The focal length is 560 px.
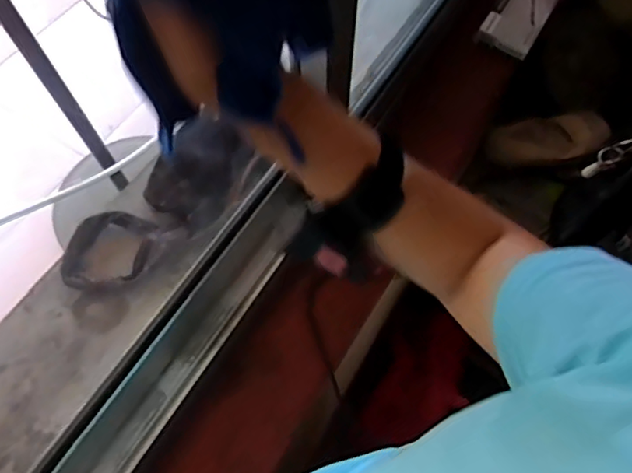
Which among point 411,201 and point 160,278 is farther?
point 160,278

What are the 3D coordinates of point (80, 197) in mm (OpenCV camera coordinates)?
(-608, -109, 1468)

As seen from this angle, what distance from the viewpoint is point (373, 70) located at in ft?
2.243

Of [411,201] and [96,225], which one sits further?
[96,225]

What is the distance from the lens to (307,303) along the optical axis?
1.938 ft

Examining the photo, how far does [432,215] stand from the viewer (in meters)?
0.381

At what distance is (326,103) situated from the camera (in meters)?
0.358

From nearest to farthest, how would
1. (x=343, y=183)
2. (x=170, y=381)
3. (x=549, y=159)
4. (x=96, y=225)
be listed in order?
(x=343, y=183)
(x=170, y=381)
(x=96, y=225)
(x=549, y=159)

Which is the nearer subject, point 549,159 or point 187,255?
point 187,255

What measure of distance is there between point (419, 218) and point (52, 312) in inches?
16.93

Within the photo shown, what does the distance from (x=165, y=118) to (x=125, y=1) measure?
73mm

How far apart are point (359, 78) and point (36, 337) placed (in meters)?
0.466

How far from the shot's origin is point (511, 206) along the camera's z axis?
0.863 meters

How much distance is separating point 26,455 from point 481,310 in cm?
45.7

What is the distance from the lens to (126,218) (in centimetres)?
64.6

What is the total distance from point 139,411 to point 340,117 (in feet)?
1.240

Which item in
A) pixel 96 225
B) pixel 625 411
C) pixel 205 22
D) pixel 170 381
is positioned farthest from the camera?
pixel 96 225

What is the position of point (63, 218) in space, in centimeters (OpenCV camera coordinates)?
(-65.5, -5.7, 148.3)

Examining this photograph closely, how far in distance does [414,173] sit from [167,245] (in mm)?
339

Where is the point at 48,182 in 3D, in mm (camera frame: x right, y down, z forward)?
(-756, -163, 1603)

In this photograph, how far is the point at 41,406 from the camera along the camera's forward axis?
1.900ft

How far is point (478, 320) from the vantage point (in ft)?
1.318

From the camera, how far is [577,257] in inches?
13.50
